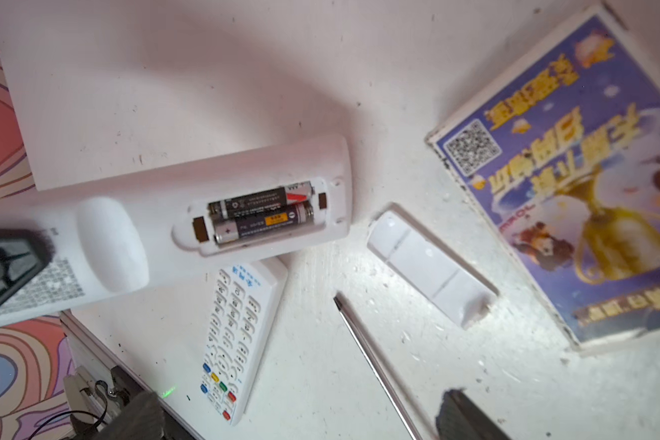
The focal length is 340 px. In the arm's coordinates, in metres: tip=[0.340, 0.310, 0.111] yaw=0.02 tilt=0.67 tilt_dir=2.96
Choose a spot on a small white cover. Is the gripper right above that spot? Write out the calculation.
Small white cover: at (430, 266)
Going straight down, the gripper lands at: (415, 272)
Gap right in the image ≈ 0.006 m
Gap up in the image ≈ 0.005 m
Image right, in the arm's axes = (cos(yaw), sin(yaw)) = (cos(0.02), sin(0.02)) = (1.000, 0.020)
Image up, in the arm's axes = (-sin(yaw), cos(yaw)) = (-0.020, 1.000)
Move = gap right × image right + gap up × image up = 0.006 × (1.000, 0.020) + 0.005 × (-0.020, 1.000) = (0.006, 0.005) m
Goal = tip + move = (0.340, 0.310) + (0.006, 0.005) = (0.346, 0.315) m
Length of the move = √(0.006² + 0.005²) = 0.008 m
Lined up (within 0.02 m)? 0.008 < 0.02, so yes
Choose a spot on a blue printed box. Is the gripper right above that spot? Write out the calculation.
Blue printed box: at (609, 189)
Going straight down, the gripper lands at: (415, 272)
Gap right in the image ≈ 0.058 m
Gap up in the image ≈ 0.053 m
Image right, in the arm's axes = (cos(yaw), sin(yaw)) = (cos(0.02), sin(0.02)) = (1.000, 0.020)
Image up, in the arm's axes = (-sin(yaw), cos(yaw)) = (-0.020, 1.000)
Move = gap right × image right + gap up × image up = 0.058 × (1.000, 0.020) + 0.053 × (-0.020, 1.000) = (0.057, 0.054) m
Goal = tip + move = (0.340, 0.310) + (0.057, 0.054) = (0.397, 0.364) m
Length of the move = √(0.057² + 0.054²) = 0.079 m
Lined up (within 0.02 m)? 0.079 ≥ 0.02, so no
